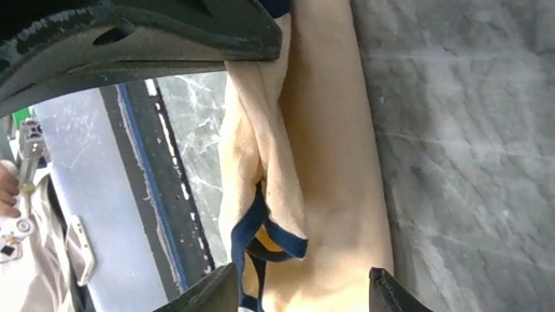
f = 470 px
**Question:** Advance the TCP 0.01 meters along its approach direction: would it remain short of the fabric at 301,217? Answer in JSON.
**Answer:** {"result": true}

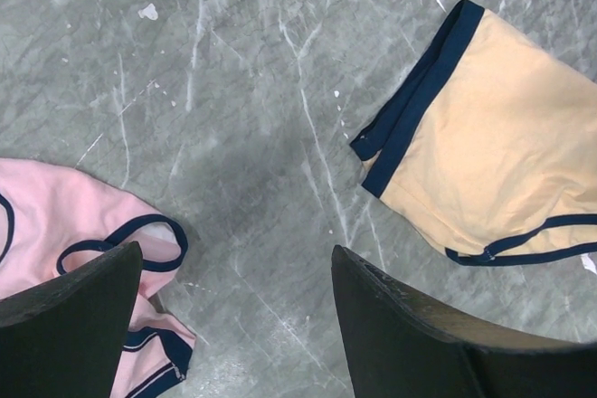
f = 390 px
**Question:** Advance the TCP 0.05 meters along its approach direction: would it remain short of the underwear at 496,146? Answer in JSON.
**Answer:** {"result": true}

